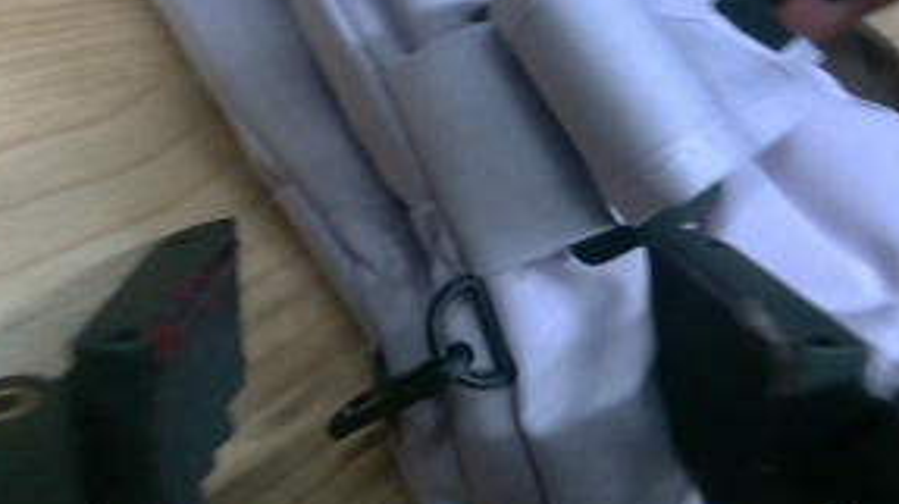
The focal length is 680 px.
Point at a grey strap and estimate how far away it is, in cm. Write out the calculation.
Position in the image: (493, 142)
Opposite edges: (438, 38), (548, 256)
Span in pixels = √((548 - 438)² + (256 - 38)²) = 244 px
Actual span ≈ 2.9 cm
Depth = focal length × actual span / span in pixels = 680 × 2.9 / 244 = 8.1 cm
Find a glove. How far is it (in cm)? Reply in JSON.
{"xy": [584, 189], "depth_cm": 7.7}
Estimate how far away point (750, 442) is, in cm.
7.2
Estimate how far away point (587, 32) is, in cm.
7.1
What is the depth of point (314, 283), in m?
0.107
